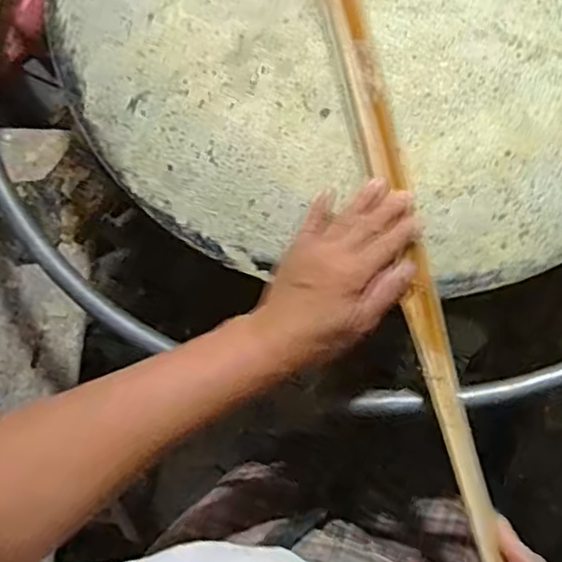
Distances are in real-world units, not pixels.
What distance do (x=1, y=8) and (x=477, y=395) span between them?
71.3 centimetres

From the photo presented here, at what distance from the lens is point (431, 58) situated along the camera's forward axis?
19.74 inches

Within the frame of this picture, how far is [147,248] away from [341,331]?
0.970m

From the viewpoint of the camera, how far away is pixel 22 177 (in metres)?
0.800

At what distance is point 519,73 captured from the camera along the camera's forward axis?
0.481 metres

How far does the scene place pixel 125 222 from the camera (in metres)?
1.308

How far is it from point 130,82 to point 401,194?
0.265 m

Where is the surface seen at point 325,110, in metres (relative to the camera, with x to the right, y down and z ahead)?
(0.041, -0.152, 0.517)

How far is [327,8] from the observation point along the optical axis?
514mm

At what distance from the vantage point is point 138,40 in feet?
1.848

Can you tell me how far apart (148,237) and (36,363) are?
23.48 inches

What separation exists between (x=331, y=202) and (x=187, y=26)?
0.733ft

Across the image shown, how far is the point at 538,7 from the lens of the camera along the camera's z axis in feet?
1.591

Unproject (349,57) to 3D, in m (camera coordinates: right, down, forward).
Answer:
(0.060, -0.195, 0.499)

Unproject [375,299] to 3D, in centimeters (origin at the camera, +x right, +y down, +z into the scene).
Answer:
(7.2, 1.2, 44.2)

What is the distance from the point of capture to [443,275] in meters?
0.480

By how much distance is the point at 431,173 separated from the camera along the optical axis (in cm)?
48.8

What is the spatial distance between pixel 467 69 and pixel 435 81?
31 millimetres
